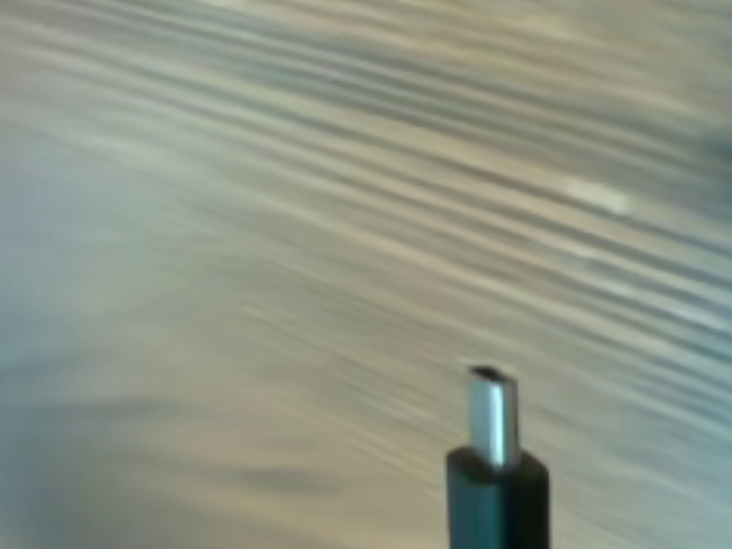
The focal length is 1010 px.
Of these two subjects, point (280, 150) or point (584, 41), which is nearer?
point (584, 41)

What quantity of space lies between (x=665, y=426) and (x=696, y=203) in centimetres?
3.6

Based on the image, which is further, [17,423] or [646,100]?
[17,423]

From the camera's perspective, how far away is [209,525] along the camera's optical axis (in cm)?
25.1

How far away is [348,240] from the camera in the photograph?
0.530ft

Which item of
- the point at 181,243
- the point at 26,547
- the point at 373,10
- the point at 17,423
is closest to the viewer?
the point at 373,10

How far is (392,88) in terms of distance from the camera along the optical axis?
0.139 metres

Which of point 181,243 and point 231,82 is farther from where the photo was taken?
point 181,243

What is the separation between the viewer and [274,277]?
0.589 feet

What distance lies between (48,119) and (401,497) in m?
0.098

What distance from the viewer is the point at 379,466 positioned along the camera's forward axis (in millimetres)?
188

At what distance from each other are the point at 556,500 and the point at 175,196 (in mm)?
86

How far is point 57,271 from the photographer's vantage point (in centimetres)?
23.4

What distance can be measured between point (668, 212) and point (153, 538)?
0.202 metres

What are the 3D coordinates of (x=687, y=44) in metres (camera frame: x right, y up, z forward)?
(0.035, 0.025, 0.106)

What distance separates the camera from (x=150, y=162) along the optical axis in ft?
0.616

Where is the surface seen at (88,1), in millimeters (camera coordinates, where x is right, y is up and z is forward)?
(-44, 44, 176)

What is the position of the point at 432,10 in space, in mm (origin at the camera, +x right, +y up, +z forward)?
(9, 33, 128)

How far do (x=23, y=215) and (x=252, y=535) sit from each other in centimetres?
8.7

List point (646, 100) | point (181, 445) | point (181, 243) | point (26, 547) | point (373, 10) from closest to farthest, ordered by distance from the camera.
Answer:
point (646, 100) < point (373, 10) < point (181, 243) < point (181, 445) < point (26, 547)

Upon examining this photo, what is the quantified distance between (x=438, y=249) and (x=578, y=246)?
2.5 cm

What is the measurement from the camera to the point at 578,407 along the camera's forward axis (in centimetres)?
14.4

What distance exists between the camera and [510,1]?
0.119m
